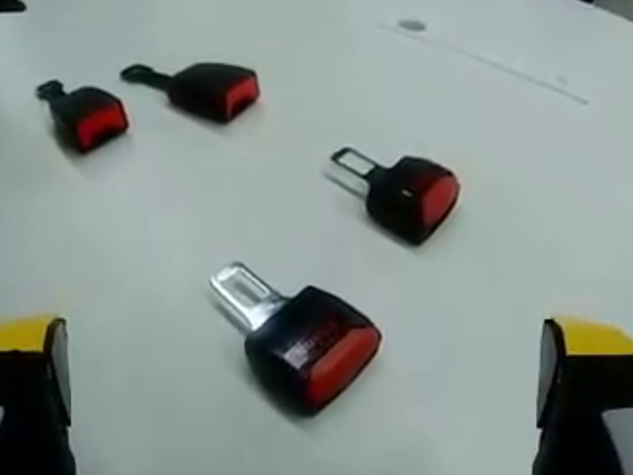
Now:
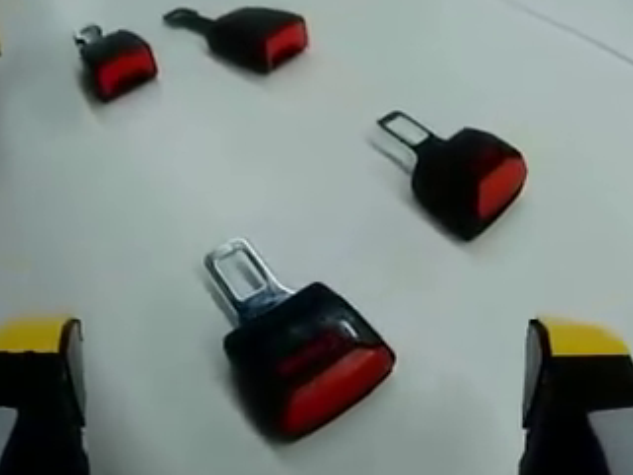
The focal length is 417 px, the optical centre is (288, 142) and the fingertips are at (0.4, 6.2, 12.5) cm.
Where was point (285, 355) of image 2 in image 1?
[297, 344]
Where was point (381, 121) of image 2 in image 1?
[333, 156]
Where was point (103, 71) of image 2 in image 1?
[80, 127]
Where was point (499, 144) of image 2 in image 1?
[434, 167]
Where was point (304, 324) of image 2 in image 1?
[307, 318]
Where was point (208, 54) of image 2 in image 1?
[168, 107]
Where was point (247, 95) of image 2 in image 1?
[211, 143]
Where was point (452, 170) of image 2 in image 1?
[398, 191]
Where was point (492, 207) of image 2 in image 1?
[434, 217]
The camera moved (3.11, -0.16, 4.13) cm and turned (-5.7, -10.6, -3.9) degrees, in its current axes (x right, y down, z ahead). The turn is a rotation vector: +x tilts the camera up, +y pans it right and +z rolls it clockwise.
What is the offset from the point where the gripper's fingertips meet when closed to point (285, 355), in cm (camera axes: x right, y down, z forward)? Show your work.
In image 1: (297, 344)
Lens distortion: large, but it mostly cancels out here
Without the rotation = (297, 344) rotated by (5.7, 10.6, 3.9) degrees = (361, 301)
Shift in x = 361 − 285 = 76 px
Pixels from centre = 361 − 288 = 73 px
Depth = (focal length × move right − pixels from centre × move ahead) / shift = (417 × 3.11 − 73 × 4.13) / 76 = (1296.87 − 301.49) / 76 = 995.38 / 76 = 13.1 cm
Right of the camera ≈ -0.1 cm
Down from the camera ≈ 7.4 cm
Offset = (right, down, depth) − fingertips = (-0.1, 7.4, 13.1) − (0.4, 6.2, 12.5) = (-0.5, 1.2, 0.6) cm
Would the fingertips close on that exact spot? maybe
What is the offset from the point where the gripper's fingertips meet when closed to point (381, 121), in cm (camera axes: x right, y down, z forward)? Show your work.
In image 1: (333, 156)
Lens distortion: small
Without the rotation = (333, 156) rotated by (5.7, 10.6, 3.9) degrees = (414, 120)
Shift in x = 414 − 381 = 33 px
Pixels from centre = 414 − 288 = 126 px
Depth = (focal length × move right − pixels from centre × move ahead) / shift = (417 × 3.11 − 126 × 4.13) / 33 = (1296.87 − 520.38) / 33 = 776.49 / 33 = 23.5 cm
Right of the camera = (x − centre x) × depth / focal length = (381 − 288) × 23.5 / 417 = 5.2 cm
Down from the camera = (y − centre y) × depth / focal length = (121 − 142) × 23.5 / 417 = -1.2 cm
Offset = (right, down, depth) − fingertips = (5.2, -1.2, 23.5) − (0.4, 6.2, 12.5) = (4.8, -7.4, 11.0) cm
Would the fingertips close on that exact spot? no
